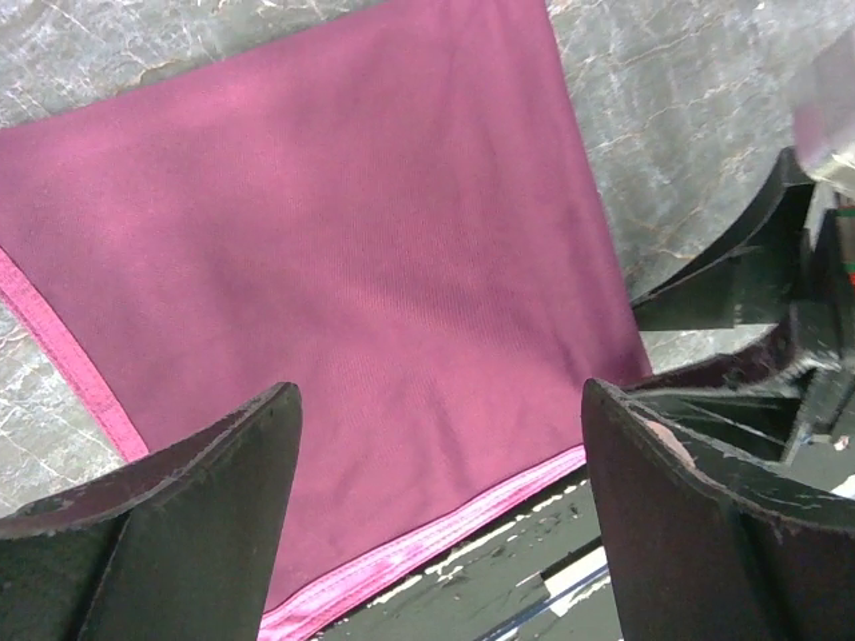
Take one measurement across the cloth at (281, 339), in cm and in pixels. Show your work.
Real size: about 24.9 cm
Endpoints: (84, 403), (608, 236)
Size in pixels = sqrt((608 - 84)^2 + (403 - 236)^2) = 550 px
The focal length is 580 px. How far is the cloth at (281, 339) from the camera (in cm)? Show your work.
Depth = focal length * real size / size in pixels = 580 * 24.9 / 550 = 26.3 cm
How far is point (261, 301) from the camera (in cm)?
24.4
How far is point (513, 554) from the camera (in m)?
0.314
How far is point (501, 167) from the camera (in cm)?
27.0
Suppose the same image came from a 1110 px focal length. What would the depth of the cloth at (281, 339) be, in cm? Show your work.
Depth = focal length * real size / size in pixels = 1110 * 24.9 / 550 = 50.3 cm
